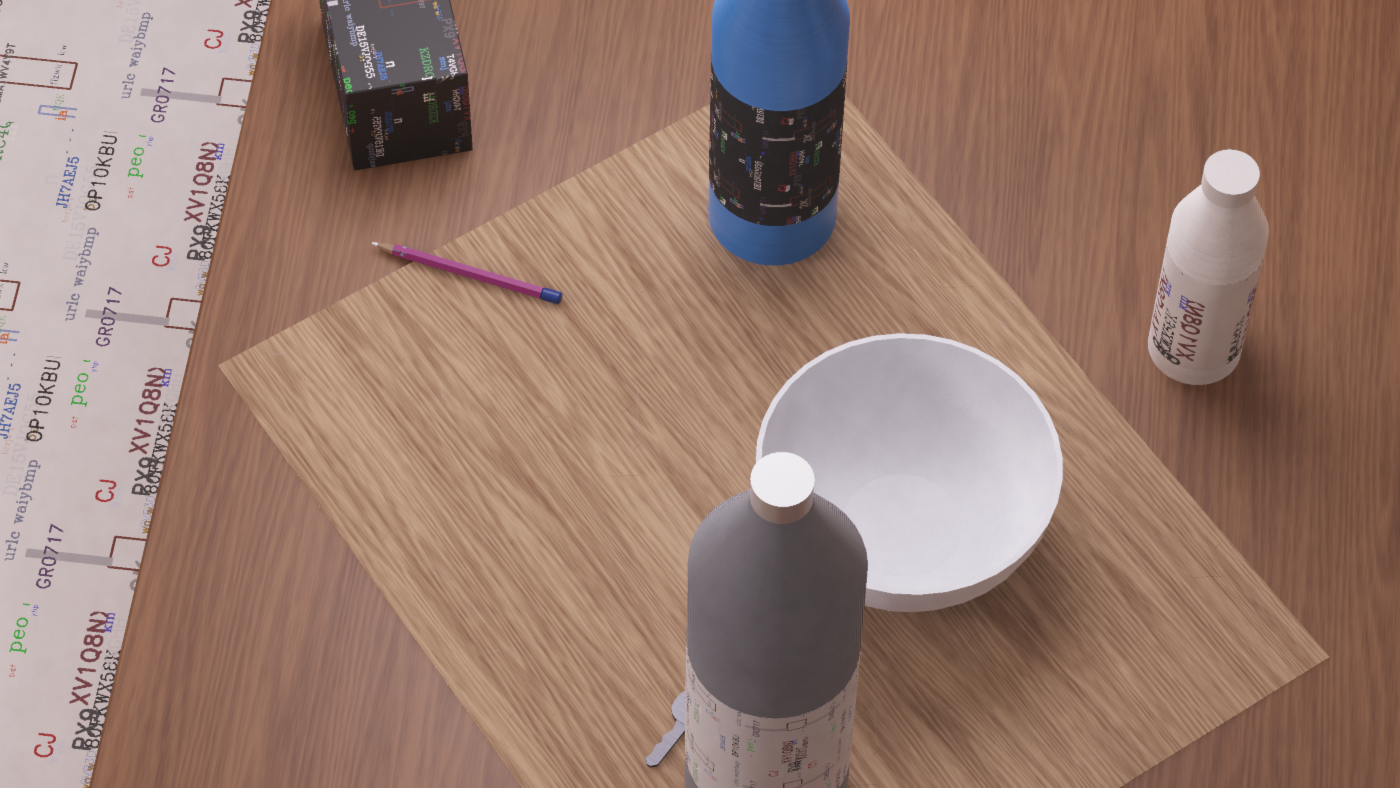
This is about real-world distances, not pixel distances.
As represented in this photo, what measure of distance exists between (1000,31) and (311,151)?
426 millimetres

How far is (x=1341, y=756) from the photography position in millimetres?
2080

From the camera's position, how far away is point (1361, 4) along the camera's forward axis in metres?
2.362

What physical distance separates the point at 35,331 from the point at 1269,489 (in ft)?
3.740

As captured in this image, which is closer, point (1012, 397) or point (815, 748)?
point (815, 748)

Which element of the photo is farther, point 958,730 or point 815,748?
point 958,730

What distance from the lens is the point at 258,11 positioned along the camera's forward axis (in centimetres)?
311.6

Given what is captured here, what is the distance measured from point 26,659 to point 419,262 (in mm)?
690

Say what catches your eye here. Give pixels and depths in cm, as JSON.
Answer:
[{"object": "pencil", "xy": [472, 272], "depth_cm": 223.7}, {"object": "bowl", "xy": [923, 462], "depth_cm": 217.1}]

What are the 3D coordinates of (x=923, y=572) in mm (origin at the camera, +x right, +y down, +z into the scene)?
(124, 99, 2135)

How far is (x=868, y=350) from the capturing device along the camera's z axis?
84.32 inches

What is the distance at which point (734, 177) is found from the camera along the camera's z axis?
2191 millimetres

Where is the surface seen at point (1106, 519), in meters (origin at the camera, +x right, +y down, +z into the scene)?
(0.228, 0.071, 2.159)

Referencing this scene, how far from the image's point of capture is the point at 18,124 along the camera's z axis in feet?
10.013

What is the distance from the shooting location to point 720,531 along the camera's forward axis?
6.063 feet

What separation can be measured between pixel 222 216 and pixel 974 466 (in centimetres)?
47.2

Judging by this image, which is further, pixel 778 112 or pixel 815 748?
pixel 778 112

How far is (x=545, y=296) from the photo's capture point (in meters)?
2.230
